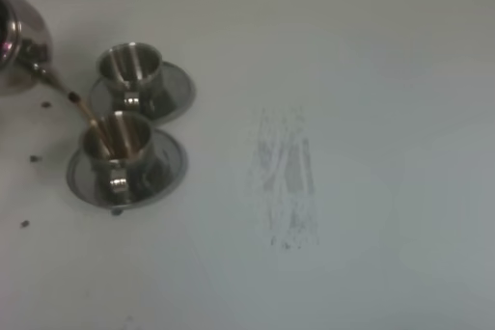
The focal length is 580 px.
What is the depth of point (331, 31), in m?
0.63
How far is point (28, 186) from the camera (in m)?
0.48
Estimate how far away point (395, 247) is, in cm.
44.6
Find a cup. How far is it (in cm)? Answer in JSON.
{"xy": [129, 68], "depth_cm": 53.8}
